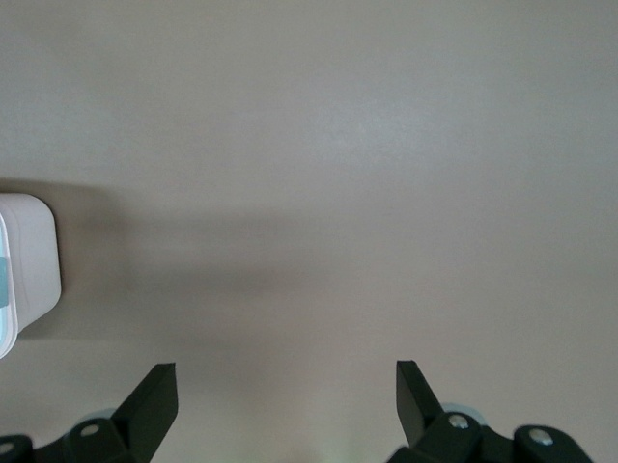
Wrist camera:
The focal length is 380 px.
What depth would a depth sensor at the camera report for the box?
Roughly 49.1cm from the viewpoint.
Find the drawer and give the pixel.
I can't see the drawer here.
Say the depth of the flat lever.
No flat lever in view, so I can't say.
